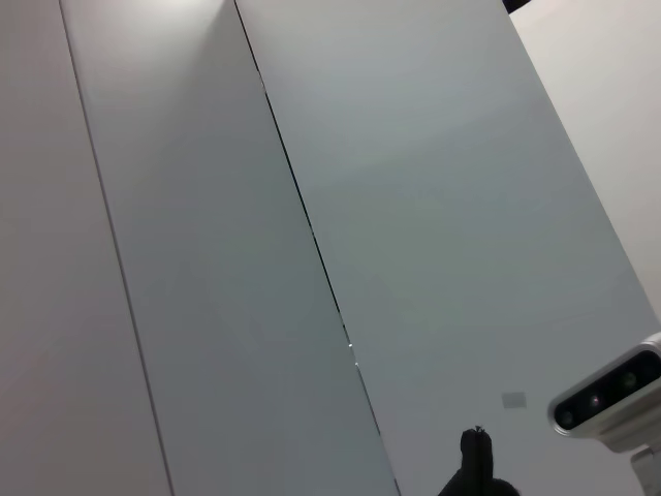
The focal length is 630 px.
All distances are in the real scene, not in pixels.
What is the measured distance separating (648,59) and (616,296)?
96.02 inches

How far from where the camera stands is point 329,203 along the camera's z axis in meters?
1.052

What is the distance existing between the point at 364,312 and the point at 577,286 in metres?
0.313

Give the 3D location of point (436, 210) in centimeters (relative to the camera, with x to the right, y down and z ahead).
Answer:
(17.3, -6.3, 96.5)

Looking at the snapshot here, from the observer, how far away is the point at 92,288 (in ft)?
1.939

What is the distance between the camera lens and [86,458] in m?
0.511

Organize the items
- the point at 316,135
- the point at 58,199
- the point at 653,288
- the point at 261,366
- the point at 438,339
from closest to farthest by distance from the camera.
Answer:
the point at 58,199
the point at 261,366
the point at 438,339
the point at 316,135
the point at 653,288

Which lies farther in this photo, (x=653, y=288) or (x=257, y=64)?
(x=653, y=288)

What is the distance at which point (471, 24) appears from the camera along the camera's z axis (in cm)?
99.5

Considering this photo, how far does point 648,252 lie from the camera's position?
194.9 cm

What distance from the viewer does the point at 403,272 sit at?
38.27 inches

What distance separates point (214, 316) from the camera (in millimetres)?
731

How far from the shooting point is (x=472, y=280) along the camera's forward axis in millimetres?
921

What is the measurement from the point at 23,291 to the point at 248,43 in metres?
0.791

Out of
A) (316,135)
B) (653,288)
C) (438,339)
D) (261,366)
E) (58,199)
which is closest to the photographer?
(58,199)

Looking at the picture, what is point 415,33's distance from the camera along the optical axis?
1036mm

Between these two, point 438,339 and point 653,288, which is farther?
point 653,288

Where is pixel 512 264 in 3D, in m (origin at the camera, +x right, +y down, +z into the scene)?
(0.269, 0.019, 0.899)

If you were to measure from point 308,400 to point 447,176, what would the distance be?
0.401 metres

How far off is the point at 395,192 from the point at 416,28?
27.6 cm

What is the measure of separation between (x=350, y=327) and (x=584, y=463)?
14.71 inches

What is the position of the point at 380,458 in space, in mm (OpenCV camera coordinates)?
(82, 300, 914)
